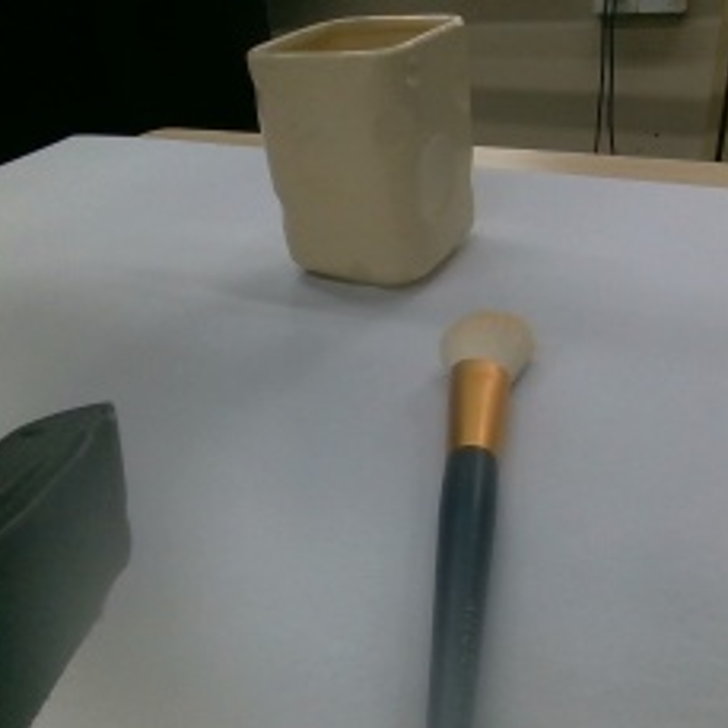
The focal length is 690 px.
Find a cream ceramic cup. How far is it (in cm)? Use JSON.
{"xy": [360, 77], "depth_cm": 27.6}
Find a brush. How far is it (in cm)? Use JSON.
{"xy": [487, 341], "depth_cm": 25.8}
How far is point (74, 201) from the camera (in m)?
0.506
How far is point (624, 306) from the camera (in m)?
0.302
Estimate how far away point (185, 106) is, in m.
1.351
